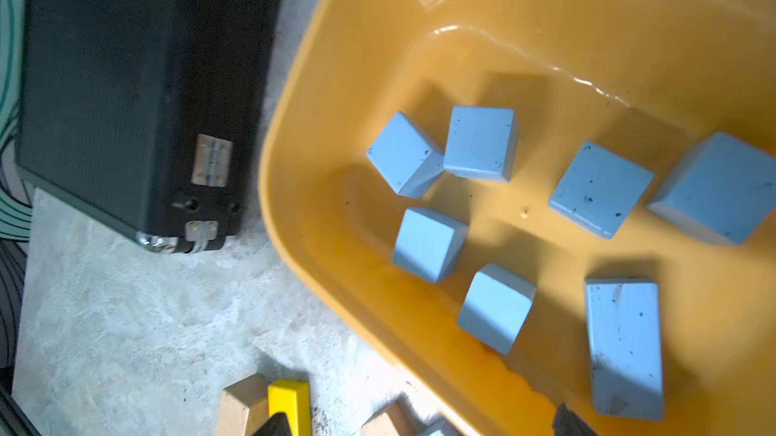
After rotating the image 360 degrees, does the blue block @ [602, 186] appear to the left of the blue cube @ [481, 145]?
no

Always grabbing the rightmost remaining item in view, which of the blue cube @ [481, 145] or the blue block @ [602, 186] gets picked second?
the blue cube

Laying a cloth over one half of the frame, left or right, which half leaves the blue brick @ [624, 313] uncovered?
left

